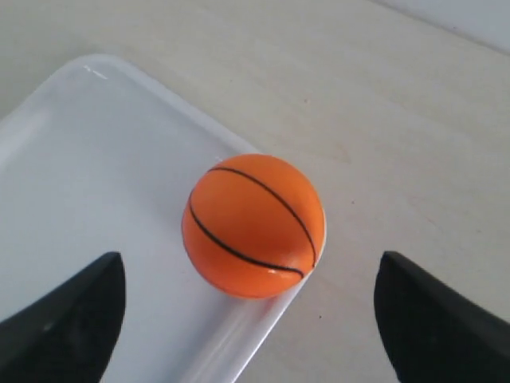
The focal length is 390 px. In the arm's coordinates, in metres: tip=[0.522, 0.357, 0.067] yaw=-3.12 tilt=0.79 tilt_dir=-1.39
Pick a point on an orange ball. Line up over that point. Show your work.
Orange ball: pixel (253, 226)
Where the gripper would land: (263, 293)
Gap right in the picture ≈ -0.002 m
Gap up in the picture ≈ 0.021 m
Picture right, in the arm's axes = (cos(yaw), sin(yaw)) = (cos(-3.12), sin(-3.12)) = (-1.000, -0.022)
Picture up, in the arm's axes = (-sin(yaw), cos(yaw)) = (0.022, -1.000)
Move = gap right × picture right + gap up × picture up = -0.002 × (-1.000, -0.022) + 0.021 × (0.022, -1.000) = (0.002, -0.021) m
Goal = tip + move = (0.522, 0.357) + (0.002, -0.021) = (0.524, 0.336) m
Distance to move = √(0.002² + (-0.021)²) = 0.021 m
Lined up before the move (within 0.02 m)? 0.021 ≥ 0.02, so no
